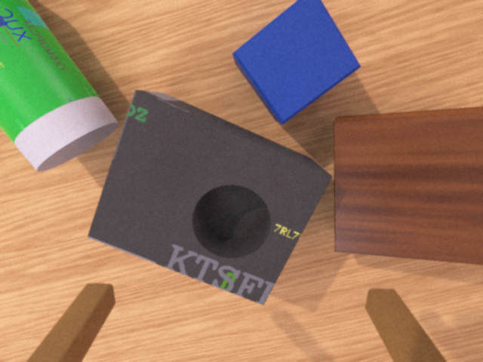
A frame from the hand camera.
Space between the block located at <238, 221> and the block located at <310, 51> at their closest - 0.011 m
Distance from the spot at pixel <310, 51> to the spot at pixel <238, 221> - 0.090 m
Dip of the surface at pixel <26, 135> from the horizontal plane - 12°
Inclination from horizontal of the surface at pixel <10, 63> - 26°
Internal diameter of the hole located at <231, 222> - 0.037 m
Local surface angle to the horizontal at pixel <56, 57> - 73°
